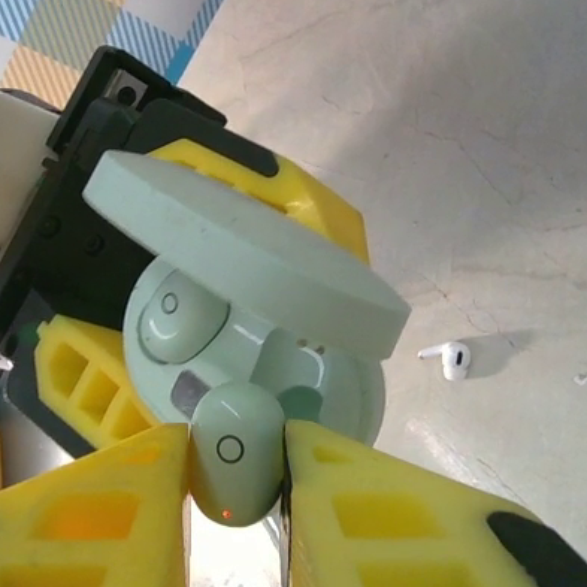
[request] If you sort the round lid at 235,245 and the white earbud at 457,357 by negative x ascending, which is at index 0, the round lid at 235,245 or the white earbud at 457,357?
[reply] The white earbud
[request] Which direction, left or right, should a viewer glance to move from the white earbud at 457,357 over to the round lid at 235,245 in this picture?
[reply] Left
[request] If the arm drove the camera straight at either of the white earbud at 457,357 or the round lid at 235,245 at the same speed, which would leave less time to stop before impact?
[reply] The round lid
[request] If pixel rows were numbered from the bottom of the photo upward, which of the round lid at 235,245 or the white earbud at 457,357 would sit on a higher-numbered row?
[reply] The round lid
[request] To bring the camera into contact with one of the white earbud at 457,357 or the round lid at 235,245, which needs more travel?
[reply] The white earbud
